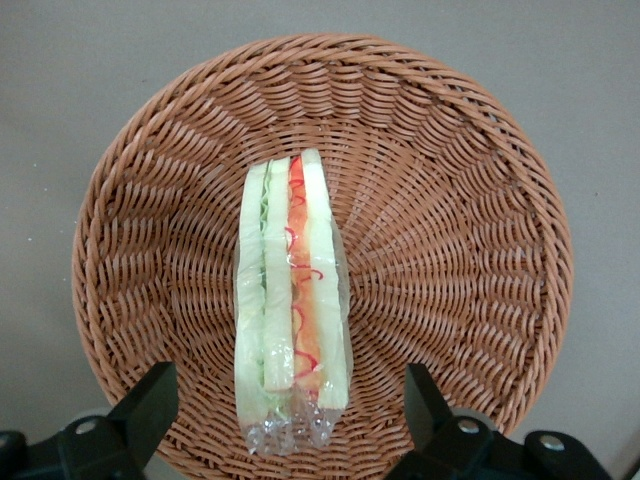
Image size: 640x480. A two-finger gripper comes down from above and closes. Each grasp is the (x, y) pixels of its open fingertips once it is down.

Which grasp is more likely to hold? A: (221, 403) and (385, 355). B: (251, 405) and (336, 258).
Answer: A

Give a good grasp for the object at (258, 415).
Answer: [[202, 343], [387, 313]]

